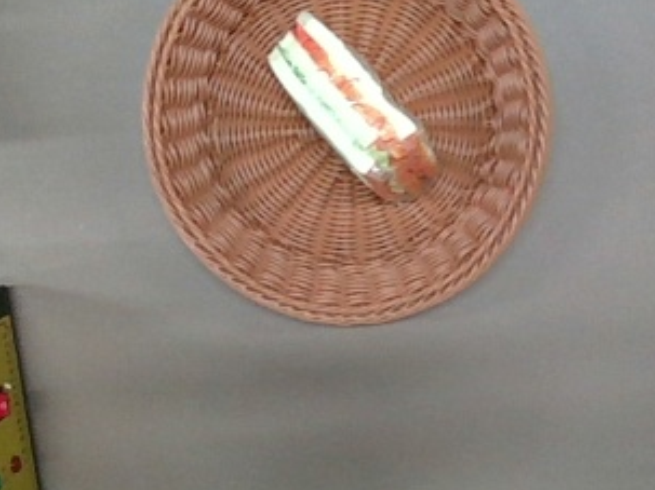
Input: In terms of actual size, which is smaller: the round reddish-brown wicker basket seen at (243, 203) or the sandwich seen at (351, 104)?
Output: The sandwich
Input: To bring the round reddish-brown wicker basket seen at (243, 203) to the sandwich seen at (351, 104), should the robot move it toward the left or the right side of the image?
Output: Right
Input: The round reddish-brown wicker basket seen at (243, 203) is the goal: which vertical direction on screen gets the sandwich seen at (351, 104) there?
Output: Down
